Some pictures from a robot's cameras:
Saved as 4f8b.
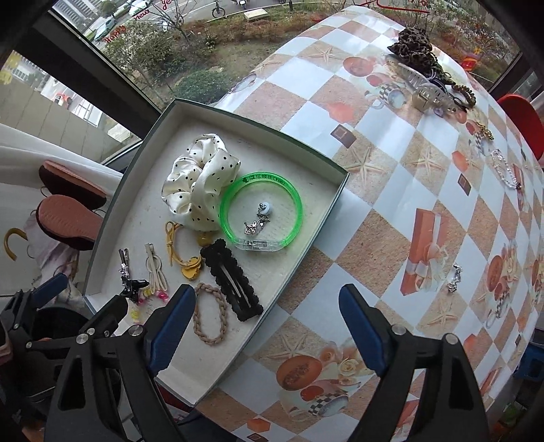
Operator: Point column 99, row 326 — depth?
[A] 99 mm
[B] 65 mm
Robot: A
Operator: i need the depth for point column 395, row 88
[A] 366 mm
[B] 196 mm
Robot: B
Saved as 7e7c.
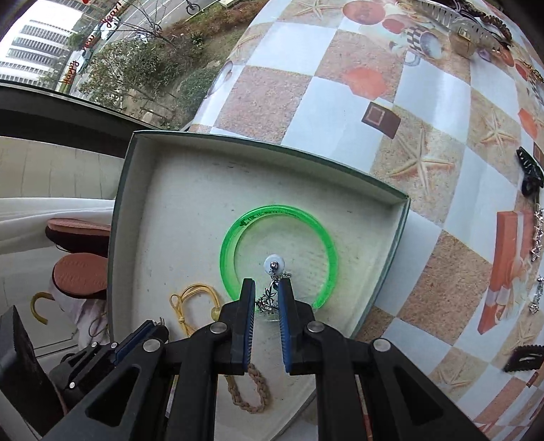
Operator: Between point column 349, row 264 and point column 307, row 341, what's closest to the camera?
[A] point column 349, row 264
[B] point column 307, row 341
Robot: B
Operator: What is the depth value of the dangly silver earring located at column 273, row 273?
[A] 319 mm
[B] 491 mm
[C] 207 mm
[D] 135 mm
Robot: D
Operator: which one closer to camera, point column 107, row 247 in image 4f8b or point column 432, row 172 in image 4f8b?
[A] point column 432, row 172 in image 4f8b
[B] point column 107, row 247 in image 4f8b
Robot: A
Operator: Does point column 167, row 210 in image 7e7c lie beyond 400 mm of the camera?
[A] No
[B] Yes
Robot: A
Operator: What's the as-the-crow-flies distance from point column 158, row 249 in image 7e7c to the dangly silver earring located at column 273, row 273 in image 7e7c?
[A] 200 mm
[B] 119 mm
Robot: B
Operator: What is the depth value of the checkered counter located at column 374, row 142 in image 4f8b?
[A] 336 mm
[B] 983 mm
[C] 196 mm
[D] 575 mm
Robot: C
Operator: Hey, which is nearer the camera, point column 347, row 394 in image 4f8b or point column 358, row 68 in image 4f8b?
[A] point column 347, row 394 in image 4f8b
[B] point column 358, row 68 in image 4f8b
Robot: A
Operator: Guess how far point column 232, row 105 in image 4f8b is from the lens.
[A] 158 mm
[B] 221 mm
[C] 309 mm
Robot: B
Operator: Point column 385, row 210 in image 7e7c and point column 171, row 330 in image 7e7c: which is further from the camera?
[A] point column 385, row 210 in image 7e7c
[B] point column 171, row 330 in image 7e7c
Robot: B
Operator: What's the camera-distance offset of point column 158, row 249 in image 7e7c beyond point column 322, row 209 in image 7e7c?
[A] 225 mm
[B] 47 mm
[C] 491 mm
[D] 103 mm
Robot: B
